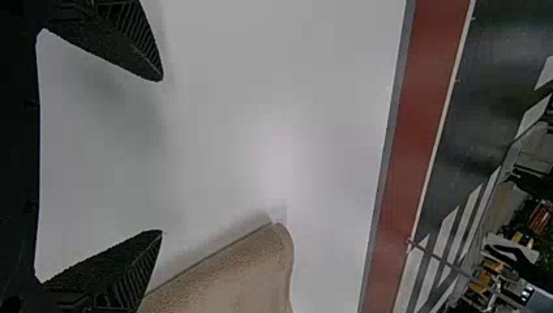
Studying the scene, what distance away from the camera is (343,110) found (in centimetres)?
33.5

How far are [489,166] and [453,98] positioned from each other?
9.058 ft

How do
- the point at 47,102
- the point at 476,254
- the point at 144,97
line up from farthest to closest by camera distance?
the point at 476,254 → the point at 144,97 → the point at 47,102

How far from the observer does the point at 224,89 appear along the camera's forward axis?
230mm

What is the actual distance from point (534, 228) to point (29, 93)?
31.643 ft

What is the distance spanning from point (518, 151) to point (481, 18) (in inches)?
176.70

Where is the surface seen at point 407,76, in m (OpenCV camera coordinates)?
(0.930, -0.563, 1.998)

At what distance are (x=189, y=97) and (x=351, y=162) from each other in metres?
0.24

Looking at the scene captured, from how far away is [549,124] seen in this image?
245.67 inches

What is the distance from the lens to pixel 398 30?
1.137ft

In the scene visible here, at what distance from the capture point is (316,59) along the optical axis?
0.919 feet

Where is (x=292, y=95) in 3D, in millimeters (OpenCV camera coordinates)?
(16, -59, 278)

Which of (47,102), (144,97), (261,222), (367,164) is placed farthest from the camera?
(367,164)

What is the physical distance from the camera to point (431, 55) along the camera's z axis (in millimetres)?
2110

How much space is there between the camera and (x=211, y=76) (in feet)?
0.72

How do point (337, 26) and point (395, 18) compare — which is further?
point (395, 18)

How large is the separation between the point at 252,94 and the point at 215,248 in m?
0.16

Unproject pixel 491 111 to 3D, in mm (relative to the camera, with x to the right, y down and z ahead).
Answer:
(2725, -559, 3557)

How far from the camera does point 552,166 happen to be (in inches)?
224.47

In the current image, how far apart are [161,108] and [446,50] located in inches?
103.50

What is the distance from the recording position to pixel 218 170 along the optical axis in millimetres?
254

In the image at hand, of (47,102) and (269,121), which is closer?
(47,102)

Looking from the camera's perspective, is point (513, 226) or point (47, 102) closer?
point (47, 102)
